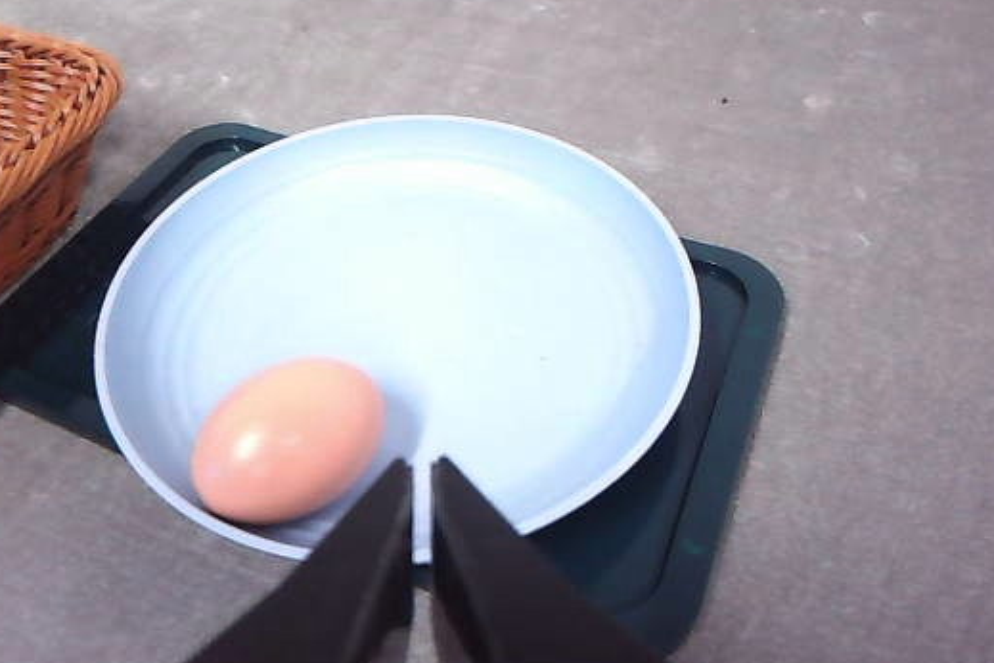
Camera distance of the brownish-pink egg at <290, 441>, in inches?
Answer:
I'd estimate 9.4 inches.
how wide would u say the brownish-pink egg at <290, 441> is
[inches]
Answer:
About 2.4 inches.
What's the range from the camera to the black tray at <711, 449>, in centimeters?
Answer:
Close to 26.9 centimeters.
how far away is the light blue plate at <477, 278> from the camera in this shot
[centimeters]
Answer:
That's 32.3 centimeters.
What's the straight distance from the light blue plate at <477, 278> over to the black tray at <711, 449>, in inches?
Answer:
Around 4.0 inches.
